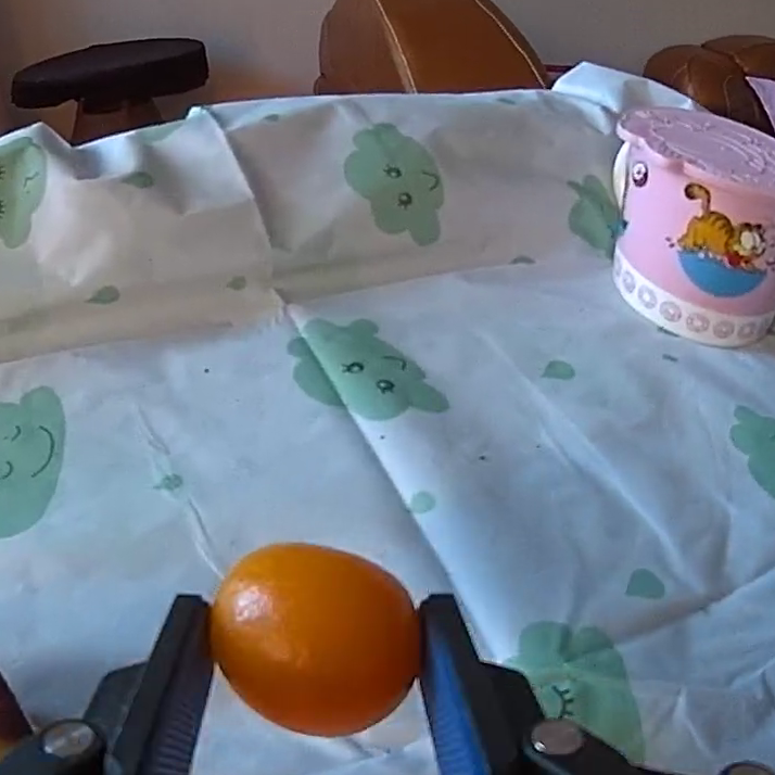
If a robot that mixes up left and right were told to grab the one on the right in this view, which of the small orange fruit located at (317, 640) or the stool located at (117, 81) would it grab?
the stool
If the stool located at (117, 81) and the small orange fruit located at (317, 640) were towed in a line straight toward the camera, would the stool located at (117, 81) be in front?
no
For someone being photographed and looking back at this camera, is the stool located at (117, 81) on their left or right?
right
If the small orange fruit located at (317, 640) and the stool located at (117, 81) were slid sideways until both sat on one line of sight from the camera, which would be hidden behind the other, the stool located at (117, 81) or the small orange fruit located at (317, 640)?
the stool
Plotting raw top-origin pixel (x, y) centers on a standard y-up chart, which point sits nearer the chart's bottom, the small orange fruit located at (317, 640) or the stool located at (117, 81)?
the stool
